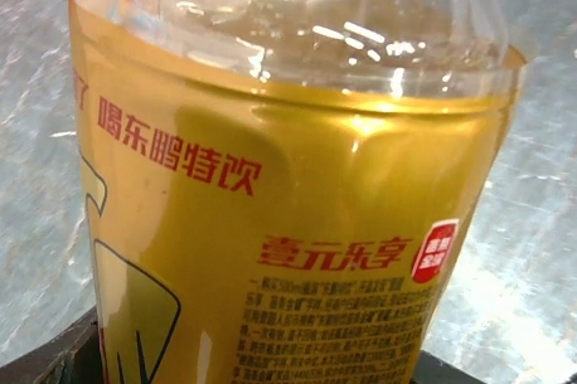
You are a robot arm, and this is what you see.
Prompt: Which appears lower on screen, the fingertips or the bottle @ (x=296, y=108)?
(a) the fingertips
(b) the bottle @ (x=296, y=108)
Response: a

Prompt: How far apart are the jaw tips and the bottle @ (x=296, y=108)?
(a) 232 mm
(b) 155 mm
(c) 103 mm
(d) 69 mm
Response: c

